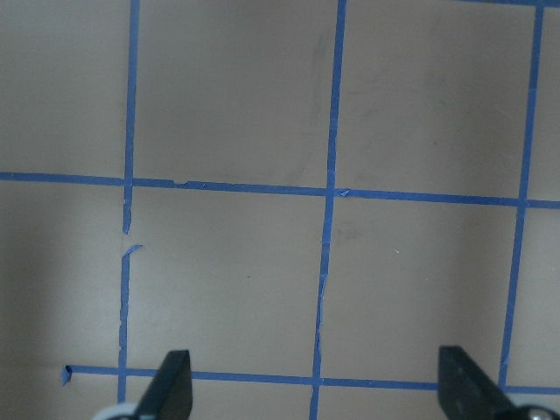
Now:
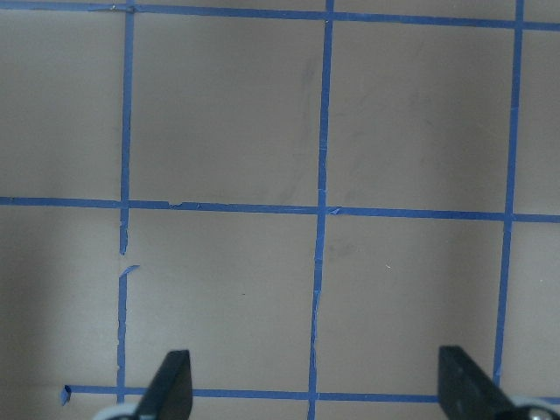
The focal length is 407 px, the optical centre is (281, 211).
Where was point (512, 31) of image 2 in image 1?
[533, 8]
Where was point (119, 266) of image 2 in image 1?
[122, 245]
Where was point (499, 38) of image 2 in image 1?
[519, 16]
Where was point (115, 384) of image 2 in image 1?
[116, 365]
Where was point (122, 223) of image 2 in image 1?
[125, 201]
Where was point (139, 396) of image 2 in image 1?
[141, 378]
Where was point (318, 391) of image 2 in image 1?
[322, 376]
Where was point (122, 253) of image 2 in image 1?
[126, 232]
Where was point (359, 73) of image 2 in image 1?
[372, 51]
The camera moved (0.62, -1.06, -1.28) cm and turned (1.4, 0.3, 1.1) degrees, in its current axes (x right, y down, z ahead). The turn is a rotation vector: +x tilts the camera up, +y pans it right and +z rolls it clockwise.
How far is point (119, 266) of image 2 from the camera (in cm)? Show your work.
In image 1: (122, 245)
Lens distortion: small
With the camera's turn undone = (122, 245) rotated by (-1.4, -0.3, -1.1) degrees = (120, 258)
Disparity in y = 258 − 266 = -8 px, too small to triangulate
Estimated depth ≈ 50.4 cm
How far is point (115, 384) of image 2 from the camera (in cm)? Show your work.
In image 1: (116, 365)
Lens distortion: small
With the camera's turn undone = (116, 365) rotated by (-1.4, -0.3, -1.1) degrees = (115, 380)
Disparity in y = 380 − 384 = -4 px, too small to triangulate
Estimated depth ≈ 51.4 cm
